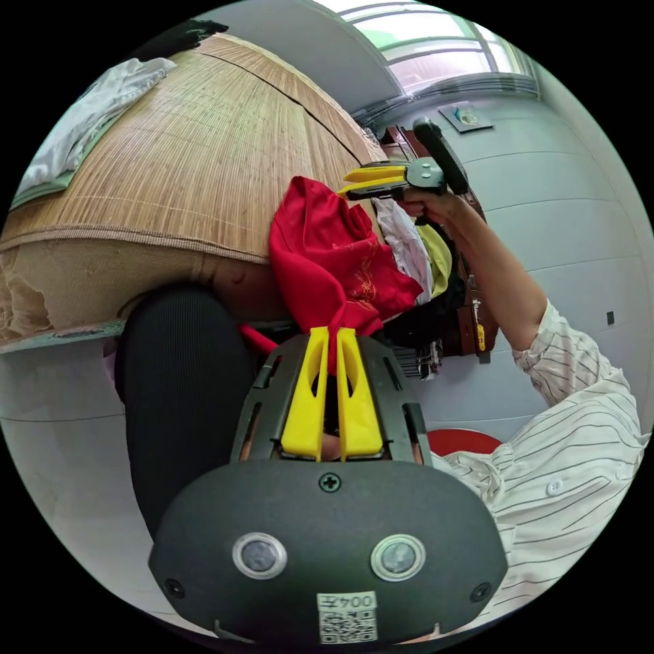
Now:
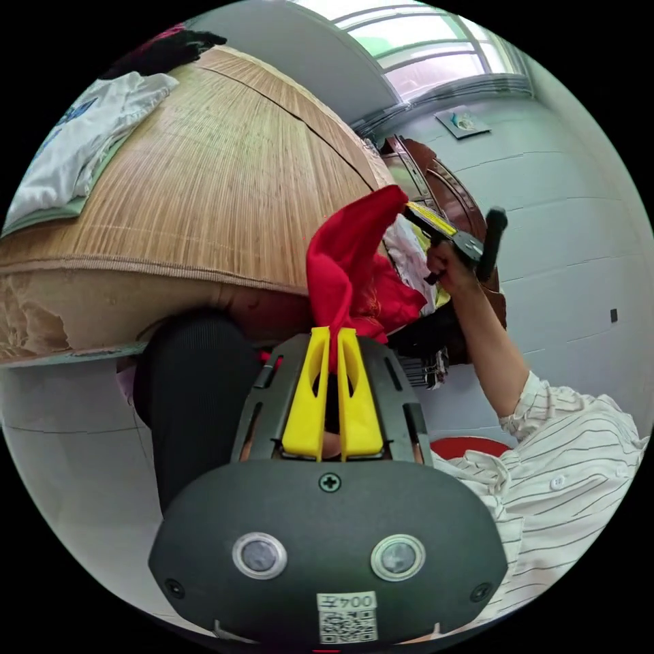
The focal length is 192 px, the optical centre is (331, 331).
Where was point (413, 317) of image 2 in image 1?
[408, 304]
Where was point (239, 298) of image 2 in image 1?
[222, 271]
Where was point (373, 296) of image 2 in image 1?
[368, 280]
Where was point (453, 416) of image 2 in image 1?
[446, 408]
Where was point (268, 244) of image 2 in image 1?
[256, 218]
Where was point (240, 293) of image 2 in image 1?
[224, 265]
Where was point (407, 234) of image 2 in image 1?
[404, 220]
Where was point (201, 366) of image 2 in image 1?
[177, 341]
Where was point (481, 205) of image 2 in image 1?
[481, 198]
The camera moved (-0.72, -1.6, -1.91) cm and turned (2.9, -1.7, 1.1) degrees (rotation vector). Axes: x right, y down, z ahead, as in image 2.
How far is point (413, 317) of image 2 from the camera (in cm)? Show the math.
In image 1: (408, 304)
Lens distortion: small
Without the rotation = (408, 304) rotated by (-2.9, 1.7, -1.1) degrees = (414, 312)
Disparity in y = 312 - 317 = -5 px, too small to triangulate
Depth ~ 68.6 cm
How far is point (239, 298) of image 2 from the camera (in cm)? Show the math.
In image 1: (222, 271)
Lens distortion: too large to triangulate
Depth ~ 22.4 cm
